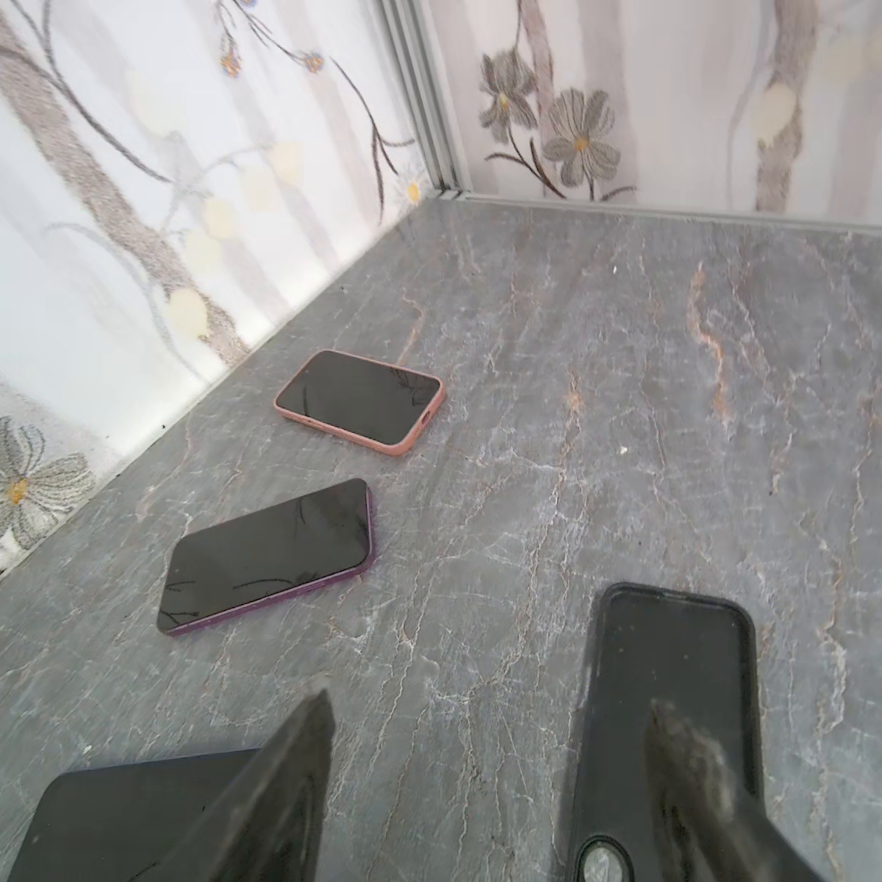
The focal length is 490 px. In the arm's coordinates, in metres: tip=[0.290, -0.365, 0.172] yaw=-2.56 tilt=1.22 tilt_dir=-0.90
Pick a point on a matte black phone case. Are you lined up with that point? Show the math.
Matte black phone case: pixel (672, 670)
Where the gripper would land if lowered vertically: (570, 833)
Gap right in the picture ≈ 0.057 m
Gap up in the picture ≈ 0.058 m
Picture right, in the arm's axes = (cos(yaw), sin(yaw)) = (cos(-2.56), sin(-2.56)) = (-0.836, -0.549)
Picture up, in the arm's axes = (-sin(yaw), cos(yaw)) = (0.549, -0.836)
Move = gap right × picture right + gap up × picture up = 0.057 × (-0.836, -0.549) + 0.058 × (0.549, -0.836) = (-0.016, -0.080) m
New position = tip + move = (0.290, -0.365) + (-0.016, -0.080) = (0.274, -0.445) m
Distance to move = √((-0.016)² + (-0.080)²) = 0.082 m
Lined up (within 0.02 m)? 0.082 ≥ 0.02, so no
